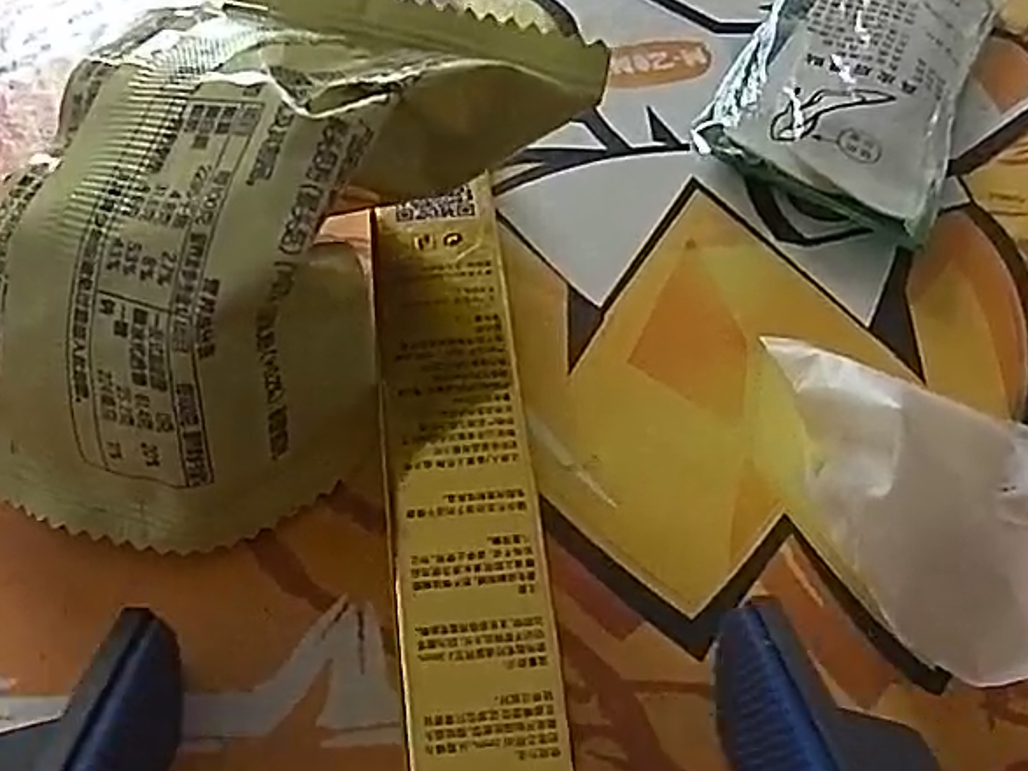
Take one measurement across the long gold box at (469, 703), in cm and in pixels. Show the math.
Actual size ≈ 1.7 cm
Edge pixels: (403, 711), (565, 692)
Size in pixels = √((565 - 403)² + (711 - 692)²) = 163 px
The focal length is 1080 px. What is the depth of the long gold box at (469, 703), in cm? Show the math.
Distance = focal length · actual size / size in pixels = 1080 · 1.7 / 163 = 11.3 cm
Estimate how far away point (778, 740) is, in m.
0.09
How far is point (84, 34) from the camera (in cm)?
20.2
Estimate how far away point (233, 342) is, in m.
0.11
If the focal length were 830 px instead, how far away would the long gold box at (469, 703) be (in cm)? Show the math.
Distance = focal length · actual size / size in pixels = 830 · 1.7 / 163 = 8.7 cm
